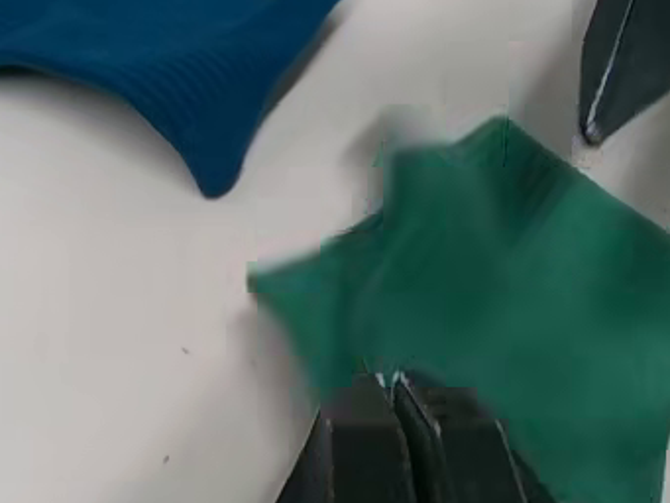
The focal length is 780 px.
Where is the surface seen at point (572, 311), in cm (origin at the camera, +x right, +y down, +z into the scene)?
(5.5, 1.4, 18.2)

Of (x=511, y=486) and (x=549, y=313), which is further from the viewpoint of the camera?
(x=549, y=313)

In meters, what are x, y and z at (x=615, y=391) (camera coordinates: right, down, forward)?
(0.063, 0.031, 0.173)

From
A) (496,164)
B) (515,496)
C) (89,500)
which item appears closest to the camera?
(515,496)

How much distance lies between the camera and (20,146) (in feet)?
0.75

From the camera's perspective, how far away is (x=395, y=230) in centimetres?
18.7

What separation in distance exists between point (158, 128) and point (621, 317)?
5.15 inches

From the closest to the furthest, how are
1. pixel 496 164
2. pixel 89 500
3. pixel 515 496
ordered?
pixel 515 496
pixel 89 500
pixel 496 164

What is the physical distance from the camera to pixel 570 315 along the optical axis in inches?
7.15

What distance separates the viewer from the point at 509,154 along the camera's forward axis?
0.699ft

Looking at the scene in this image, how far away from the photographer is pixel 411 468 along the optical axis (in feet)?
0.24

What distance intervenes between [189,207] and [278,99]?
51 millimetres

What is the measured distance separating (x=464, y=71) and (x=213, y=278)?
117mm

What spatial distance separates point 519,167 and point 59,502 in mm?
141

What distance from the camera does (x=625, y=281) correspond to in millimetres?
191

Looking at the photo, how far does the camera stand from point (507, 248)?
7.45 inches

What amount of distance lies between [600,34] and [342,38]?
124 mm

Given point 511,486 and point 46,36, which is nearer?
point 511,486

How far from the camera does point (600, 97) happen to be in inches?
6.00

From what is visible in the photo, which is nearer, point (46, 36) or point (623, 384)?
point (623, 384)

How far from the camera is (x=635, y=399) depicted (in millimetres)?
173

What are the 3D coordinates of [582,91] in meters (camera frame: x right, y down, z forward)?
(0.049, -0.031, 0.157)

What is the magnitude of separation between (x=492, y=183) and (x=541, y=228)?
0.02m
